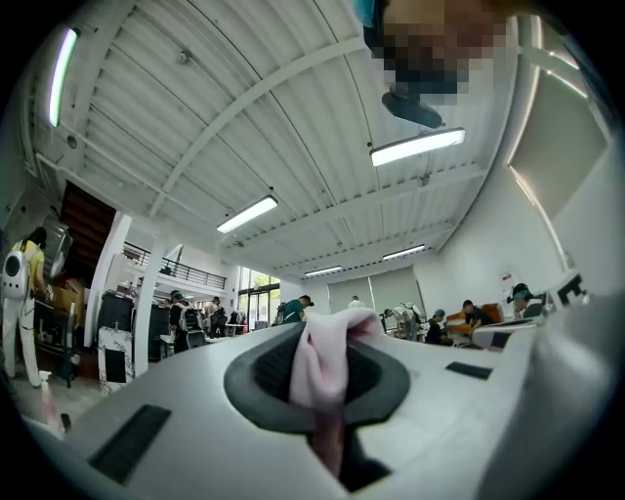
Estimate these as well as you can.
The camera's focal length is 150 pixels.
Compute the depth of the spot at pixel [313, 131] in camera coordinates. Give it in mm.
The camera is 1340 millimetres from the spot at pixel [313, 131].

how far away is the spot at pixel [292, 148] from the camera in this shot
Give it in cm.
Depth: 150.9 centimetres.

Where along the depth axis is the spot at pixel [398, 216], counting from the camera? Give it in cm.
Somewhere near 283.9 centimetres.

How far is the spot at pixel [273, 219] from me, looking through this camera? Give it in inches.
105.1 inches from the camera.

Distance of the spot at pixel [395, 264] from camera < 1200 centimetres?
yep

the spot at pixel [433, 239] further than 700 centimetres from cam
nope

